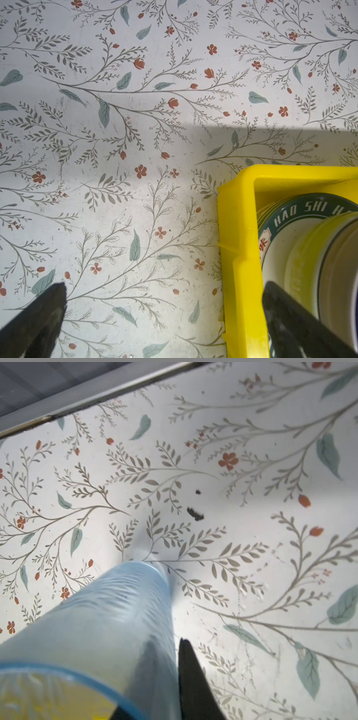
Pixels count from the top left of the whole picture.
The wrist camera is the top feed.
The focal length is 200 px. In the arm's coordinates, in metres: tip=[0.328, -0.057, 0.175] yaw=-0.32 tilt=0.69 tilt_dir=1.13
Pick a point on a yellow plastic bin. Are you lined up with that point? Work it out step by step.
Yellow plastic bin: pixel (241, 248)
Going straight down, the gripper lands at: (146, 252)
Gap right in the image ≈ 0.078 m
Gap up in the image ≈ 0.012 m
Image right, in the arm's axes = (cos(yaw), sin(yaw)) = (cos(-0.32), sin(-0.32)) = (0.949, -0.315)
Image up, in the arm's axes = (-sin(yaw), cos(yaw)) = (0.315, 0.949)
Move = gap right × image right + gap up × image up = 0.078 × (0.949, -0.315) + 0.012 × (0.315, 0.949) = (0.078, -0.013) m
New position = tip + move = (0.328, -0.057) + (0.078, -0.013) = (0.406, -0.070) m
Length of the move = √(0.078² + (-0.013)²) = 0.079 m
Lined up (within 0.02 m)? 0.079 ≥ 0.02, so no
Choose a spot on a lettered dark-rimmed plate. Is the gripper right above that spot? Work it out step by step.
Lettered dark-rimmed plate: pixel (310, 208)
Going straight down, the gripper lands at: (146, 252)
Gap right in the image ≈ 0.195 m
Gap up in the image ≈ 0.049 m
Image right, in the arm's axes = (cos(yaw), sin(yaw)) = (cos(-0.32), sin(-0.32)) = (0.949, -0.315)
Image up, in the arm's axes = (-sin(yaw), cos(yaw)) = (0.315, 0.949)
Move = gap right × image right + gap up × image up = 0.195 × (0.949, -0.315) + 0.049 × (0.315, 0.949) = (0.200, -0.015) m
New position = tip + move = (0.328, -0.057) + (0.200, -0.015) = (0.528, -0.072) m
Length of the move = √(0.200² + (-0.015)²) = 0.201 m
Lined up (within 0.02 m)? 0.201 ≥ 0.02, so no
